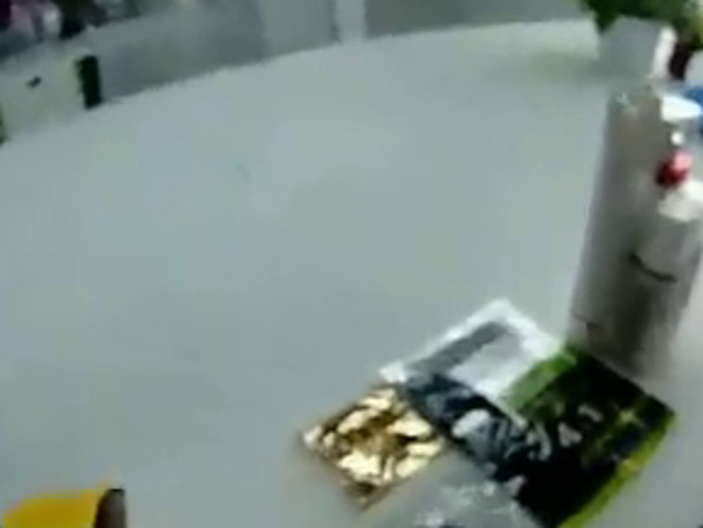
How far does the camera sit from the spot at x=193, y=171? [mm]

That's 634 millimetres.

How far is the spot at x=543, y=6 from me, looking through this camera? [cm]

About 233.7 centimetres.

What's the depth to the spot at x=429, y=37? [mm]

Maybe 1258 millimetres.

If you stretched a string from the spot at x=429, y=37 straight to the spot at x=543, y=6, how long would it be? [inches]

My estimate is 60.6 inches.

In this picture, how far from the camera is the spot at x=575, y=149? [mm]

605 millimetres, roughly.

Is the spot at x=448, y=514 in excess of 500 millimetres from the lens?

no

